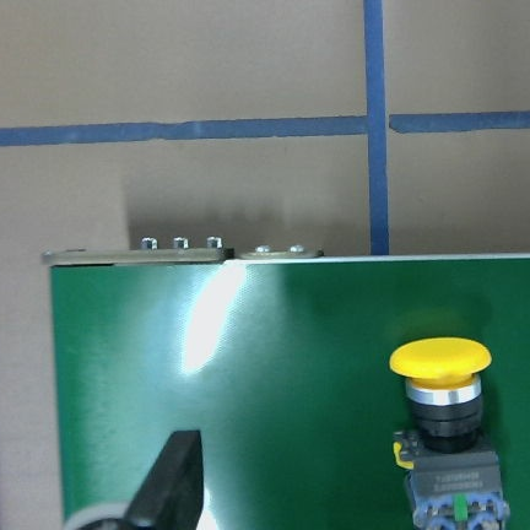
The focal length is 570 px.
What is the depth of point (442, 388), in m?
0.235
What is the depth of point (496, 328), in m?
0.243
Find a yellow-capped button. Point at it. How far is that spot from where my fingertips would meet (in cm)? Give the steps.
Where the fingertips would meet: pixel (381, 441), depth: about 16.0 cm
Yellow-capped button: pixel (438, 363), depth: about 23.4 cm
Forward = object depth - fingertip depth = 23.4 - 16.0 = 7.4 cm
Right of the fingertips: about 2.9 cm
Down from the fingertips: about -0.6 cm
Straight-line distance = sqrt(forward^2 + right^2 + down^2) = sqrt(7.4^2 + 2.9^2 + (-0.6)^2) = 8.0 cm
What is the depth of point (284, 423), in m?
0.246
